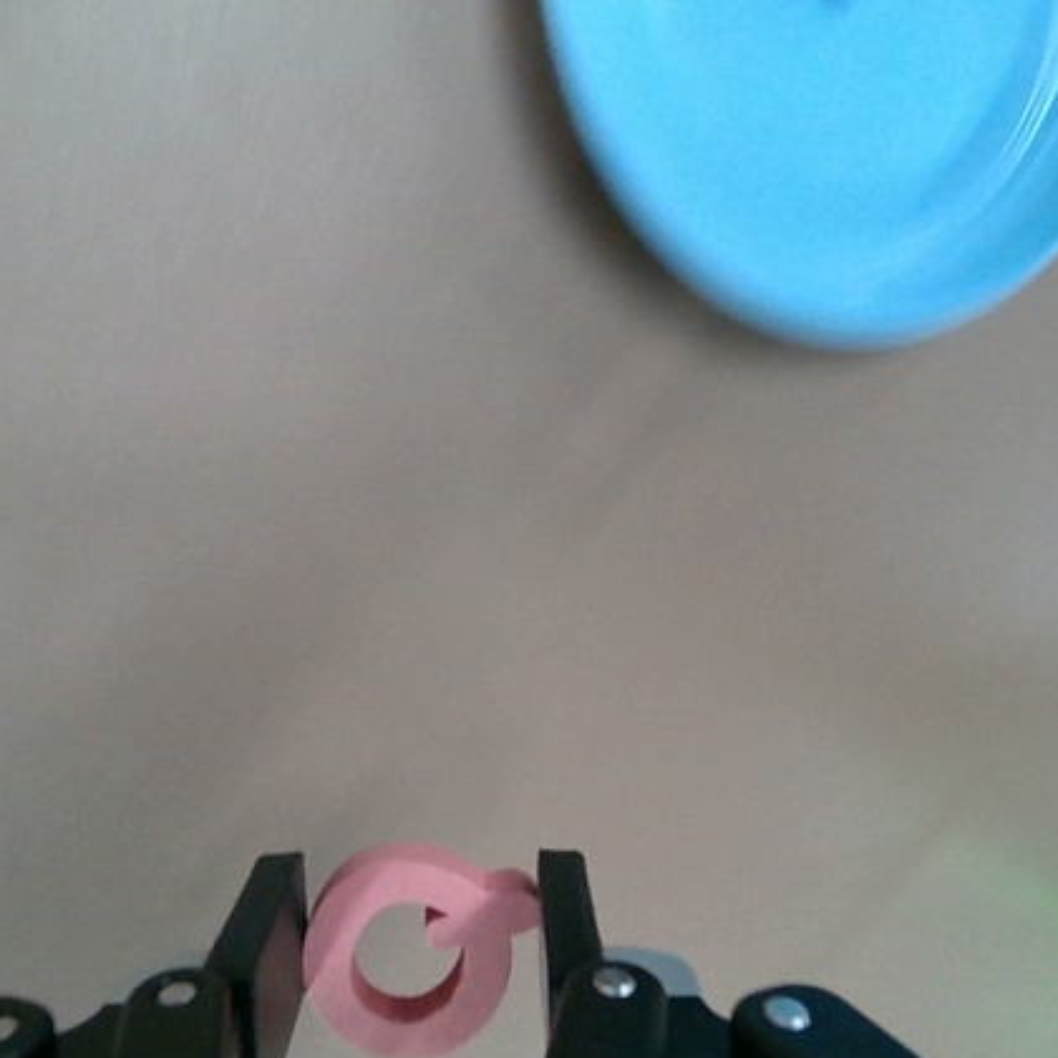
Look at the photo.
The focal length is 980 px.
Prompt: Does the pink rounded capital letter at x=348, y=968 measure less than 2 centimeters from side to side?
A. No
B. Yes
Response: A

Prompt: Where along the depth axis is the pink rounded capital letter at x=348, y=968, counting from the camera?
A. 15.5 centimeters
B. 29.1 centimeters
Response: A

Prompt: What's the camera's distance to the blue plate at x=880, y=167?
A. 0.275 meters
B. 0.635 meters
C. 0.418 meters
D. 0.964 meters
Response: A

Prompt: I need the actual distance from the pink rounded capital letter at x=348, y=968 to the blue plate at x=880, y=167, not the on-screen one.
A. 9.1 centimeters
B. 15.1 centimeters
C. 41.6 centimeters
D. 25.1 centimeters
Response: D

